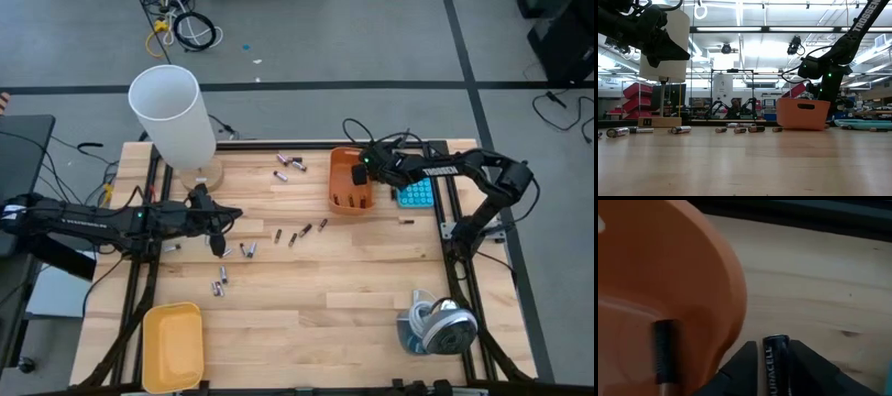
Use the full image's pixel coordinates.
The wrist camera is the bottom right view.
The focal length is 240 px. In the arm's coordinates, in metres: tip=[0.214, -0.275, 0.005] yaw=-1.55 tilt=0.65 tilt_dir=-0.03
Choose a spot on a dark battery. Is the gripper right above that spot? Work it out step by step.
Dark battery: pixel (775, 372)
Spot straight below the gripper: (765, 349)
Error right in the image ≈ 0.005 m
Error up in the image ≈ -0.010 m
Image right, in the arm's axes = (cos(yaw), sin(yaw)) = (cos(-1.55), sin(-1.55)) = (0.021, -1.000)
Image up, in the arm's axes = (-sin(yaw), cos(yaw)) = (1.000, 0.021)
Move = error right × image right + error up × image up = 0.005 × (0.021, -1.000) + (-0.010) × (1.000, 0.021) = (-0.010, -0.005) m
Target = tip + move = (0.214, -0.275) + (-0.010, -0.005) = (0.204, -0.280) m
Length of the move = √((-0.010)² + (-0.005)²) = 0.011 m
Lined up (within 0.02 m)? 0.011 < 0.02, so yes
